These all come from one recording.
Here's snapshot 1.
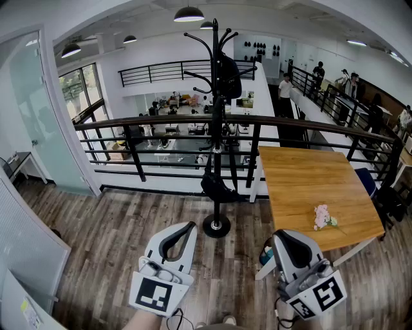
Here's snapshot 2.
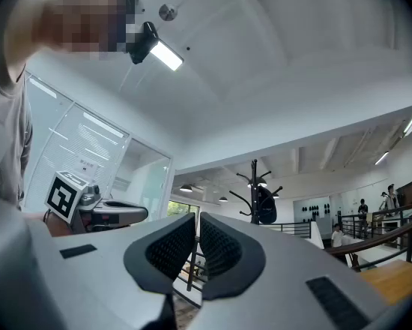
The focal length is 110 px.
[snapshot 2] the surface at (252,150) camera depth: 1.38 m
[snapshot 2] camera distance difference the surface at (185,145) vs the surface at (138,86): 0.87 m
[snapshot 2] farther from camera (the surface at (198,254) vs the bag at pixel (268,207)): The surface at (198,254)
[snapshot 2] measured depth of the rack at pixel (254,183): 0.76 m
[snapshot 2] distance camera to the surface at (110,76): 1.20 m
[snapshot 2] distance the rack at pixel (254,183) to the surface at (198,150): 1.46 m
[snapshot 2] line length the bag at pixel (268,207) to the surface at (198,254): 1.32 m
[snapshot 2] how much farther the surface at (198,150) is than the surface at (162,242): 2.02 m
